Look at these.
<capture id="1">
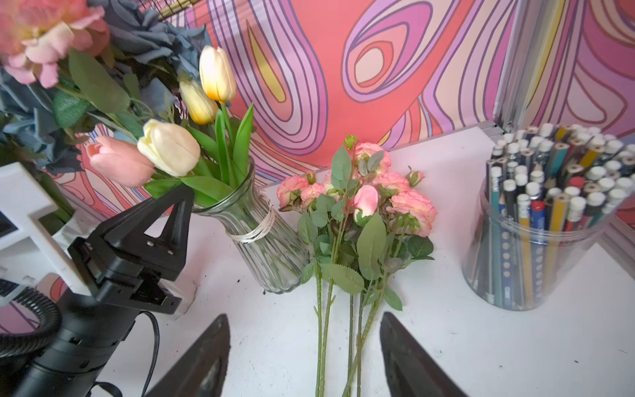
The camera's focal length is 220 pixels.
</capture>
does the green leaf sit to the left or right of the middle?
left

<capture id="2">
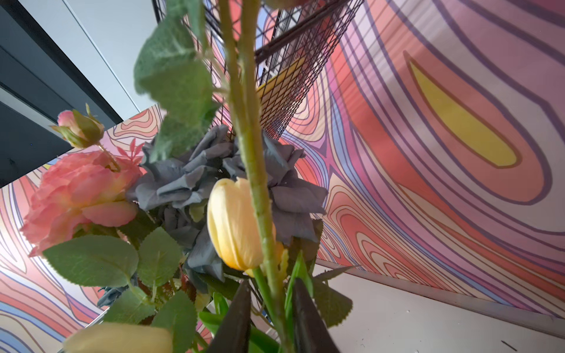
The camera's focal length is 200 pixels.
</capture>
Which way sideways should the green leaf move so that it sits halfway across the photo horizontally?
right

